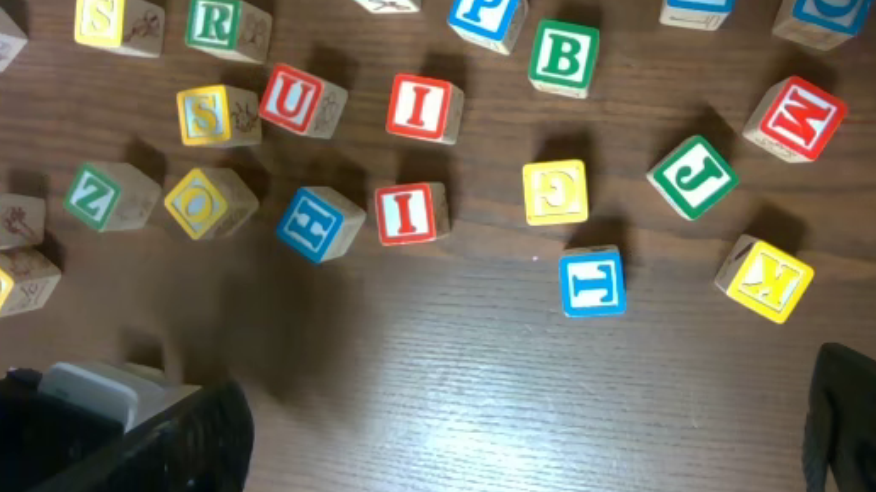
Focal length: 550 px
### Verify: width of the yellow-faced cube located at column 557, row 206 > 4 cm?
no

### What depth does the camera see the yellow-faced cube located at column 557, row 206 at? Answer in a sentence.
Seen from the camera, the yellow-faced cube located at column 557, row 206 lies at a depth of 27.0 cm.

### I'd like to know the width of the green-edged cube located at column 693, row 177. Answer in a sentence.
Width-wise, the green-edged cube located at column 693, row 177 comes in at 3.1 cm.

